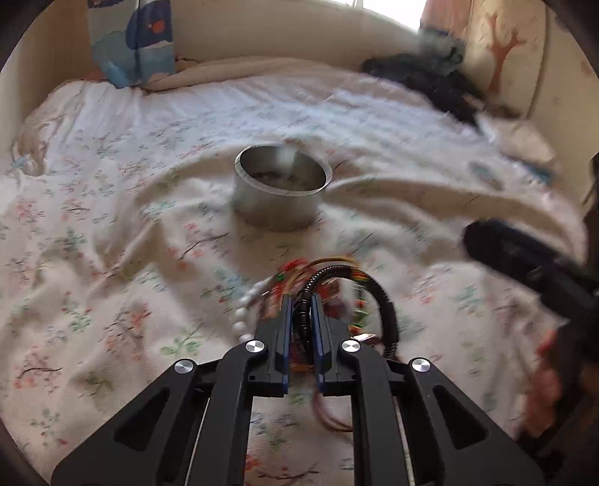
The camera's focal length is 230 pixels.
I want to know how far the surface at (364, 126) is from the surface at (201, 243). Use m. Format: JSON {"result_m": 0.415}
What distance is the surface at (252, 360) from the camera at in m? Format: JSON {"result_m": 0.072}
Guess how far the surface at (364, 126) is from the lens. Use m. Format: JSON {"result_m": 0.434}
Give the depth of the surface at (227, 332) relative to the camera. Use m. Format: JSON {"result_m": 0.154}
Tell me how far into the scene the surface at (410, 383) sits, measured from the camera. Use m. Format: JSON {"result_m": 0.061}
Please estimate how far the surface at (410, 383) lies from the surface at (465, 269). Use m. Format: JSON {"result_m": 0.206}
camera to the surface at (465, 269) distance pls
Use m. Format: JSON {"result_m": 0.204}
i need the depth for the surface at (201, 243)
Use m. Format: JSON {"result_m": 0.194}
